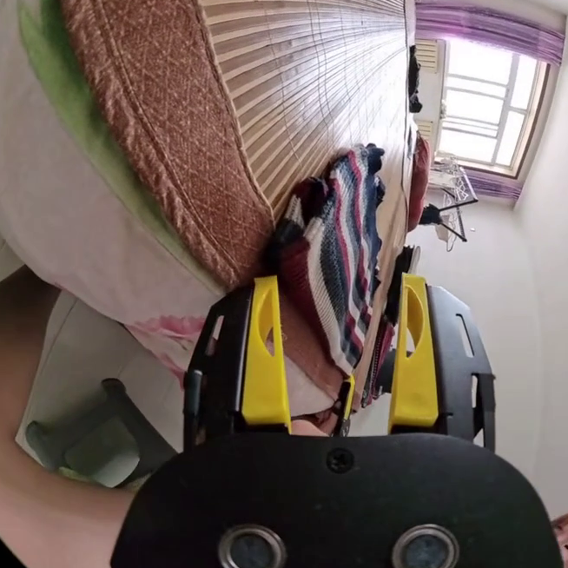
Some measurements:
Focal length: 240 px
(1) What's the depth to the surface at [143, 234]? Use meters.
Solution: About 0.143 m.
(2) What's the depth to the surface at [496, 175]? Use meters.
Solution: About 3.901 m.
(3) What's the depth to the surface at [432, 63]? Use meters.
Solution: About 2.905 m.
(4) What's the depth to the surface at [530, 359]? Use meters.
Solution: About 2.555 m.
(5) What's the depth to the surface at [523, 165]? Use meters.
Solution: About 3.252 m.
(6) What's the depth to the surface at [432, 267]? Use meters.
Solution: About 4.132 m.
